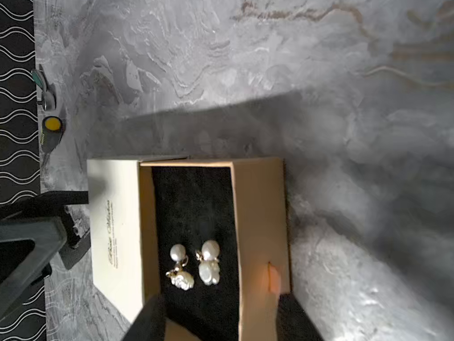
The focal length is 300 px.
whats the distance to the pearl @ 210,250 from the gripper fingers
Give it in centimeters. ~4.0 cm
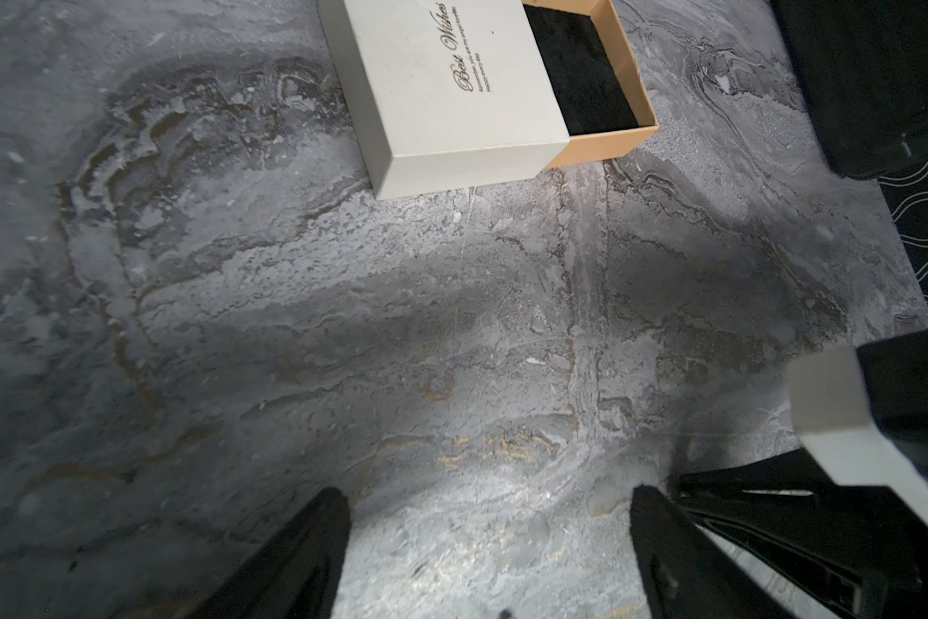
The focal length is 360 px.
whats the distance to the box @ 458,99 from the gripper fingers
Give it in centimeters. ~14.4 cm
